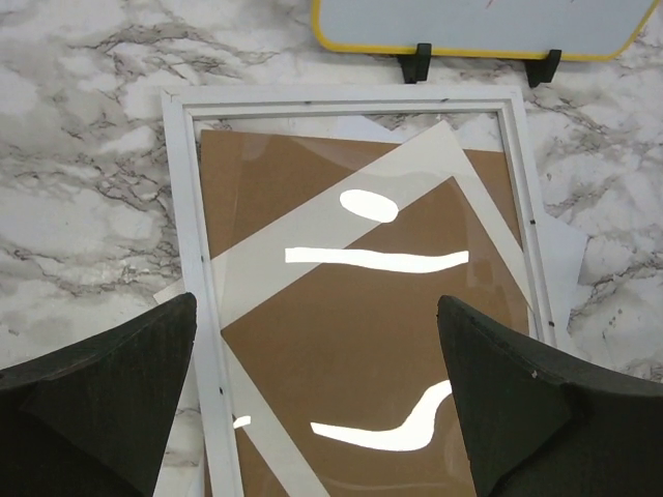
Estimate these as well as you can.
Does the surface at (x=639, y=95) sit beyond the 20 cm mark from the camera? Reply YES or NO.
YES
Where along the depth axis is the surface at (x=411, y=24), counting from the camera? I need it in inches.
13.6
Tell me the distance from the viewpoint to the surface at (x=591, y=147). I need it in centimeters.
44.7
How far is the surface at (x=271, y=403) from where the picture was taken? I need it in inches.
12.6
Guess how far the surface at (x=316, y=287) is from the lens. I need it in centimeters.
34.0
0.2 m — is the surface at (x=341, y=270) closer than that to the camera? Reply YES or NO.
NO
